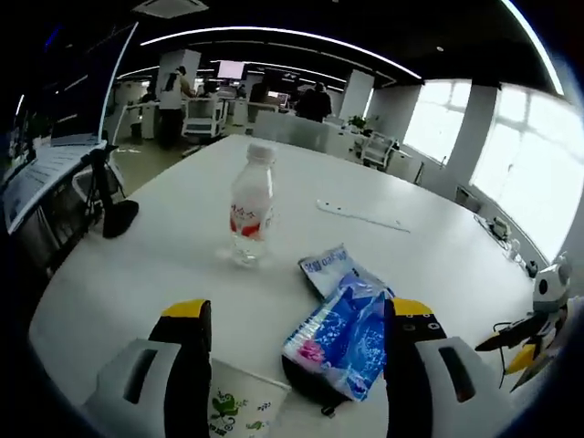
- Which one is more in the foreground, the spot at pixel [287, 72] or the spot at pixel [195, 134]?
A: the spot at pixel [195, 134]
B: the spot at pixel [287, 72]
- A
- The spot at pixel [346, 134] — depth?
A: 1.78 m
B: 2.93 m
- B
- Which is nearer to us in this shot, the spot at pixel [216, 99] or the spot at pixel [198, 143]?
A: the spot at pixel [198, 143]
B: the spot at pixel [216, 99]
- B
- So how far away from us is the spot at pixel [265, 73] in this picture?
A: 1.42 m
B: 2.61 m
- B
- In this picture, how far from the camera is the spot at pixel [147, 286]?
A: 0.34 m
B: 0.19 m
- B
